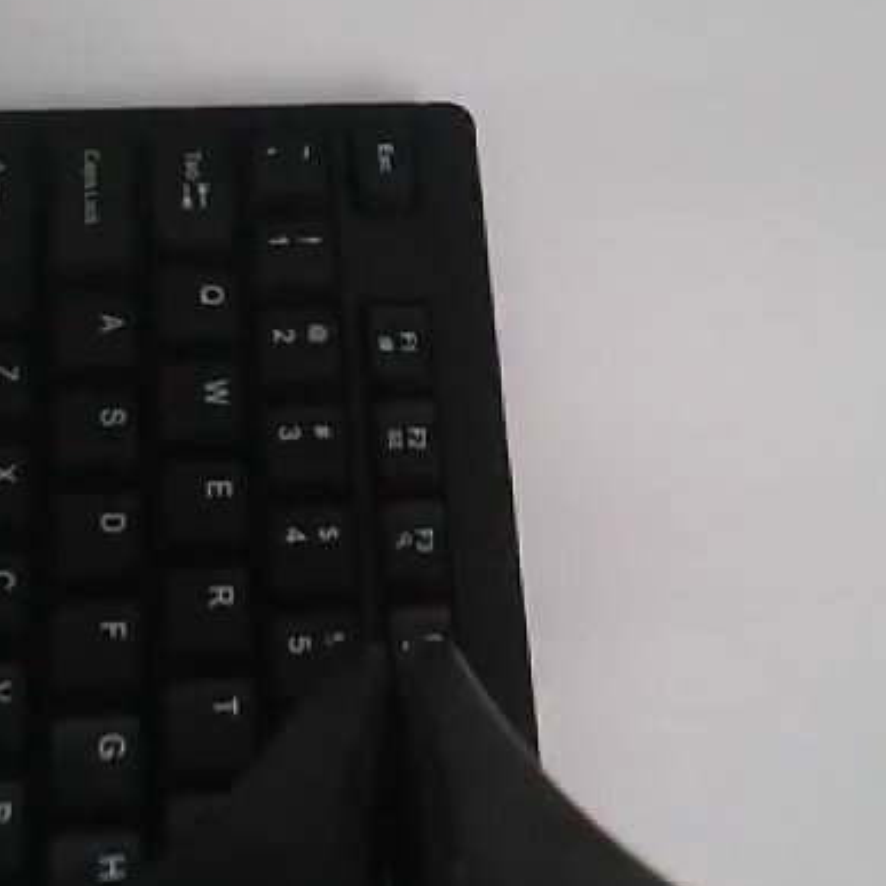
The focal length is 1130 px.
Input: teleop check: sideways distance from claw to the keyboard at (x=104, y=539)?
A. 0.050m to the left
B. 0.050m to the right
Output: A
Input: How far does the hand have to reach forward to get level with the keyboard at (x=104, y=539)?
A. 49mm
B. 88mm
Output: B
